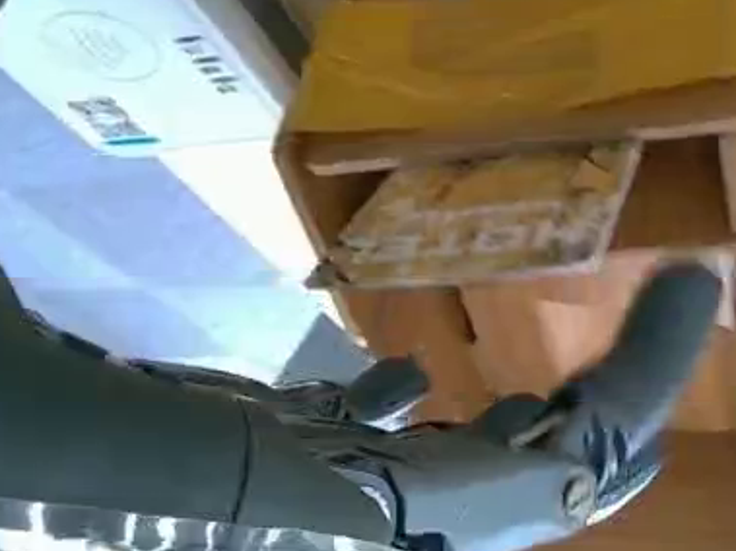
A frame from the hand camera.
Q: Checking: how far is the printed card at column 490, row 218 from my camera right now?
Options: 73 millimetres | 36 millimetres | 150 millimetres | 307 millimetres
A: 150 millimetres
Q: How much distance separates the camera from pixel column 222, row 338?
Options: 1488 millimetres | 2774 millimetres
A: 2774 millimetres
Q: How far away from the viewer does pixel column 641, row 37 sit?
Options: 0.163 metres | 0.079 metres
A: 0.163 metres
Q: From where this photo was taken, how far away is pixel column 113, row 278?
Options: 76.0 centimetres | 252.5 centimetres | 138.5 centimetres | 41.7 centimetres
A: 252.5 centimetres
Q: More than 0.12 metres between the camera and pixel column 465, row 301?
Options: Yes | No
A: Yes
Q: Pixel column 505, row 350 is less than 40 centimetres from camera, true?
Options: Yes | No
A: Yes
